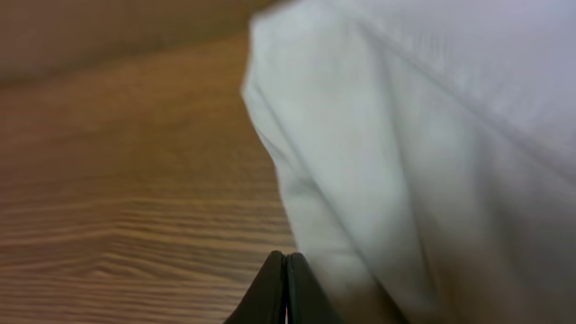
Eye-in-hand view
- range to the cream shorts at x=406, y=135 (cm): 15
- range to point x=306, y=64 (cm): 19
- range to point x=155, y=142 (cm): 20
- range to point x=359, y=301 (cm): 12
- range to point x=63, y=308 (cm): 16
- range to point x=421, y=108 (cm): 15
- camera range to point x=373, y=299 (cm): 12
